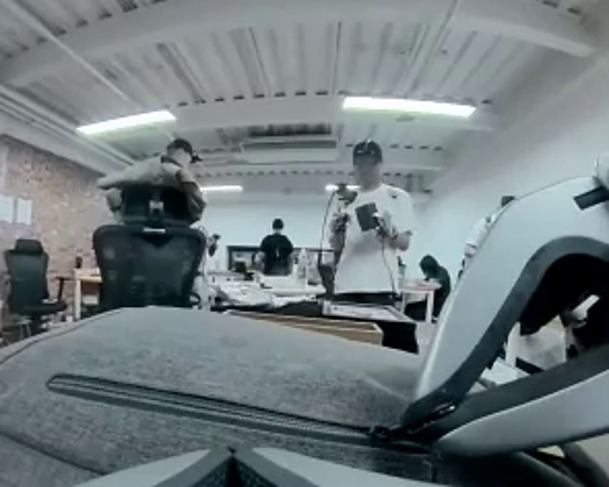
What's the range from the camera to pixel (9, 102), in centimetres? 224.3 centimetres
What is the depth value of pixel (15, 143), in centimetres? 265.4 centimetres
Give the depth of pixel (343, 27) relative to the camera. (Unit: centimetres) 266.3 centimetres
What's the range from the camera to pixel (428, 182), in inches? 239.4 inches
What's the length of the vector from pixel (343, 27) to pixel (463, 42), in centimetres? 118.0 centimetres
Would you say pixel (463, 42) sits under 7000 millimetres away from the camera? yep
